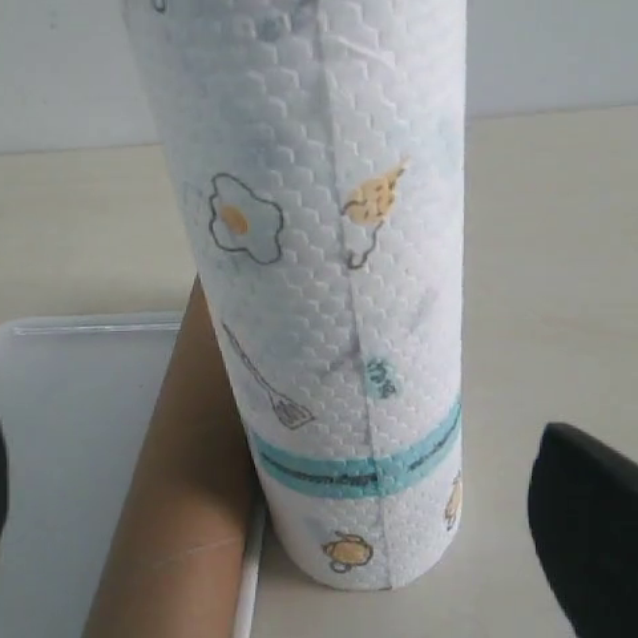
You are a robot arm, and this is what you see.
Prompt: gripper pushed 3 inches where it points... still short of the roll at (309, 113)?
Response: no

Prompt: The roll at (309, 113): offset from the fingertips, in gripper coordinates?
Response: right by 0.3 inches, up by 2.3 inches and forward by 1.7 inches

